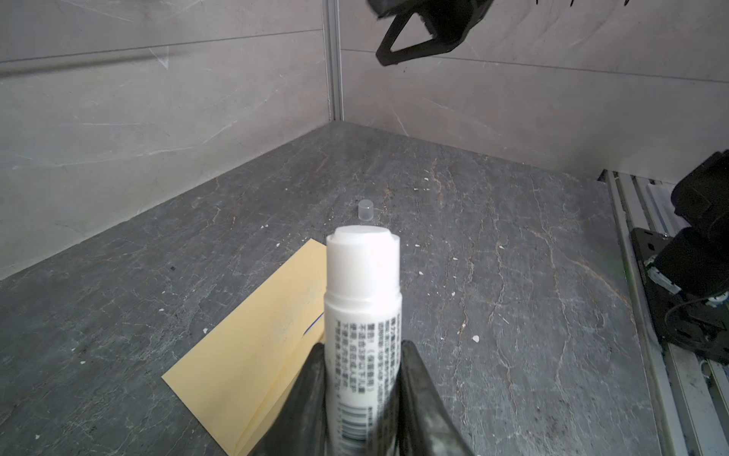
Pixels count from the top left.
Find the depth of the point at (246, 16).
I'd estimate 538 mm.
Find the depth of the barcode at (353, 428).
I'd estimate 59 mm.
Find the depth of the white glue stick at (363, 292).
I'd estimate 70 mm.
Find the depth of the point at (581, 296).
I'd estimate 318 mm.
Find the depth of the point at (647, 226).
I'd estimate 419 mm.
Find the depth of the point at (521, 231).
I'd estimate 411 mm.
